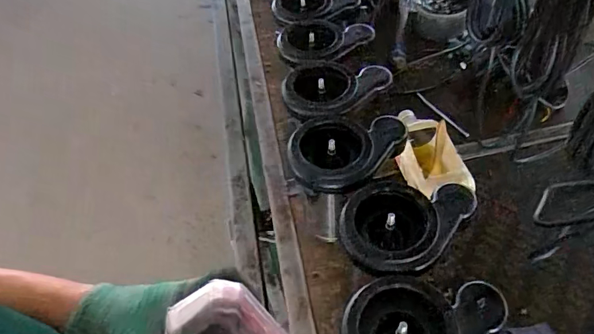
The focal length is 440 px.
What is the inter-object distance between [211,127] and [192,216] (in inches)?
14.58

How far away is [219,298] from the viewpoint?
0.392 metres

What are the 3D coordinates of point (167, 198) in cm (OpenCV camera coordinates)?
(-52.8, 12.5, 189.0)

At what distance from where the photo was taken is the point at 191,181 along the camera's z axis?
1869 mm

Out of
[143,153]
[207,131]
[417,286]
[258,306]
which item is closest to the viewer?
[258,306]

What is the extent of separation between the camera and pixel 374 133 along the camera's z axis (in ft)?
2.004

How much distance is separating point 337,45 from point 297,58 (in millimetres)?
75

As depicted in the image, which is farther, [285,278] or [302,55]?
[302,55]

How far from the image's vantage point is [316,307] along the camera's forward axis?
0.645 meters

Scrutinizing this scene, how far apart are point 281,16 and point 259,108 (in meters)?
0.200

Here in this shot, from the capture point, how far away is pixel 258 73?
94.9 cm

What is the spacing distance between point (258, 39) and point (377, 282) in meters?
0.713

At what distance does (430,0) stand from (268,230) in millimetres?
665

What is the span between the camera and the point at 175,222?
186.6 centimetres

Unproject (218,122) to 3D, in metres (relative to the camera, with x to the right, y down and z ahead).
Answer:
(-0.312, -0.182, 1.824)

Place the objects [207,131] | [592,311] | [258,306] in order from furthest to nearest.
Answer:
[207,131]
[592,311]
[258,306]

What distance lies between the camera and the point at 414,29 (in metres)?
1.010

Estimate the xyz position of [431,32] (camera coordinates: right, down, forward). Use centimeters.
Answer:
(30.8, -30.8, 97.5)

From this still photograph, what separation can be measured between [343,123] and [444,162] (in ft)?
0.701

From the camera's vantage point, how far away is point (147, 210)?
1954 millimetres

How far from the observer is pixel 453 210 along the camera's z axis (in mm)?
519

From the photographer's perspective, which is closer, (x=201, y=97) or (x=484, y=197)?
(x=484, y=197)
